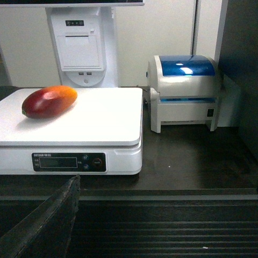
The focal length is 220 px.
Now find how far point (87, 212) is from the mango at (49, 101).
roughly 224 mm
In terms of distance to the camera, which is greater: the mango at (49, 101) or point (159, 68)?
point (159, 68)
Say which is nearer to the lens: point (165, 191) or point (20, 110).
point (165, 191)
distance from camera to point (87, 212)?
roughly 416 mm
